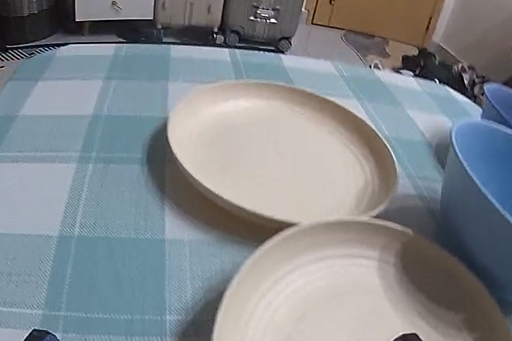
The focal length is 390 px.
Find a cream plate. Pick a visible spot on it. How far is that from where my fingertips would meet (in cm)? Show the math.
Where the fingertips would meet: pixel (220, 319), depth ≈ 13.1 cm
Cream plate: pixel (277, 153), depth ≈ 36.6 cm
Ahead = object depth - fingertip depth = 36.6 - 13.1 = 23.5 cm
Right of the fingertips ≈ 5.4 cm
Down from the fingertips ≈ -9.6 cm
Total distance = √(ahead² + right² + down²) = √(23.5² + 5.4² + (-9.6)²) = 26.0 cm
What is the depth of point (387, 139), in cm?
42.8
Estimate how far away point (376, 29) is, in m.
2.731
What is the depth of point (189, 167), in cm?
32.4
